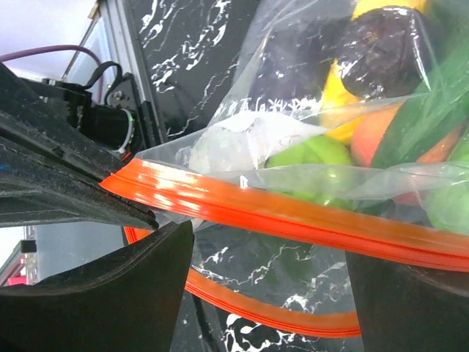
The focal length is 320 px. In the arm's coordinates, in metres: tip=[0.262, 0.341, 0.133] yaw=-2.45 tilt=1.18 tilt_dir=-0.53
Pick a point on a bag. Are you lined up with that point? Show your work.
Bag: at (371, 89)
Where the gripper would land, going straight down: (267, 219)
Offset right in the image ≈ 0.032 m
Offset up in the image ≈ 0.079 m
Image right, in the arm's axes = (cos(yaw), sin(yaw)) = (cos(-2.45), sin(-2.45)) = (-0.770, -0.638)
Image up, in the arm's axes = (-sin(yaw), cos(yaw)) = (0.638, -0.770)
Move = offset right * image right + offset up * image up = 0.032 * (-0.770, -0.638) + 0.079 * (0.638, -0.770) = (0.026, -0.081) m
New position = tip + move = (0.262, 0.341) + (0.026, -0.081) = (0.288, 0.260) m
Length of the move = sqrt(0.026^2 + (-0.081)^2) = 0.085 m
Lined up (within 0.02 m)? 0.085 >= 0.02, so no
